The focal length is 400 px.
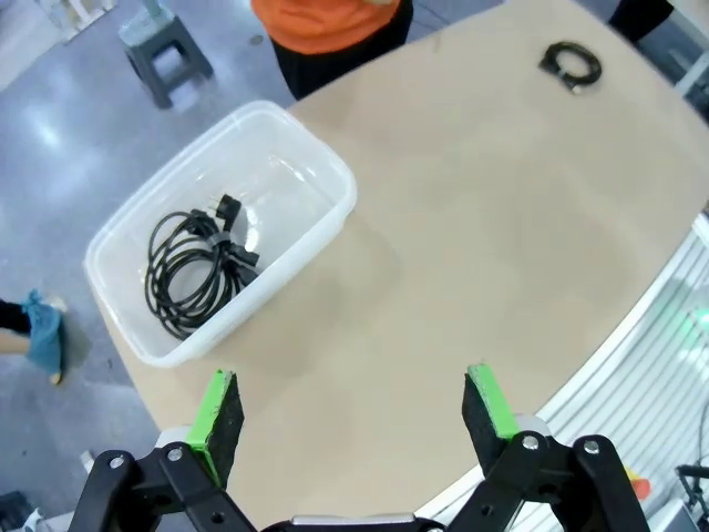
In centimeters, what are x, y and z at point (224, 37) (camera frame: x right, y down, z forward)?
(-71.5, -131.0, 188.5)

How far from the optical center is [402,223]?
56.3 cm

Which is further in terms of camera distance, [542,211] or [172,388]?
[542,211]

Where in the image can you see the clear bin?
(322, 150)

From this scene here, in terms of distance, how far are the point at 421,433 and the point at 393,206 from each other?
0.315 m

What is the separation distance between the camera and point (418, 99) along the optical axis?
2.053ft

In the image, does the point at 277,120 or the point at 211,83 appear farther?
the point at 211,83

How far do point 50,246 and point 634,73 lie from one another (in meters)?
2.336

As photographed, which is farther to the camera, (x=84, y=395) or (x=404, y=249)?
(x=84, y=395)

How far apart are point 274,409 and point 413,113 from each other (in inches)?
19.58

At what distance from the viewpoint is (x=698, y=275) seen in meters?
0.665

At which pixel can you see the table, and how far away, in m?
(465, 255), 0.546 m

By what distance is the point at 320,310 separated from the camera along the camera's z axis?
0.533 meters

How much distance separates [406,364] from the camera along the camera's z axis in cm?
50.9

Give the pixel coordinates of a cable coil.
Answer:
(194, 272)

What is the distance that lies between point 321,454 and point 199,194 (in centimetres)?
39.3

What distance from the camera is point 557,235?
0.550 meters

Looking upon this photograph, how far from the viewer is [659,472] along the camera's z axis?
1.841ft

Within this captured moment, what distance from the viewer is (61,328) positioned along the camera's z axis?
4.814 ft

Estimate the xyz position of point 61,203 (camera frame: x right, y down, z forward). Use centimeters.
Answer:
(-149.4, -35.8, 165.6)
